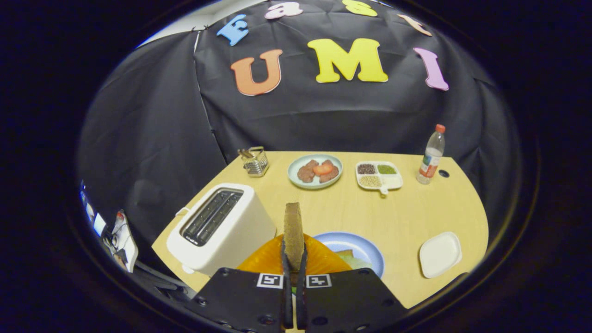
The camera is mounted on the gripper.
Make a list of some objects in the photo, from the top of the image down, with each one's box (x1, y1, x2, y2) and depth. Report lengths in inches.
colorful foam letter: [231, 49, 283, 96], 26.1 in
metal utensil holder: [241, 146, 269, 177], 22.1 in
light blue plate: [288, 154, 343, 190], 22.2 in
cooked meat patty: [297, 160, 318, 183], 21.0 in
white divided tray: [355, 161, 403, 195], 16.8 in
tomato slice: [313, 164, 333, 176], 20.6 in
white toaster: [166, 183, 276, 276], 7.6 in
blue plate: [314, 232, 384, 278], 9.8 in

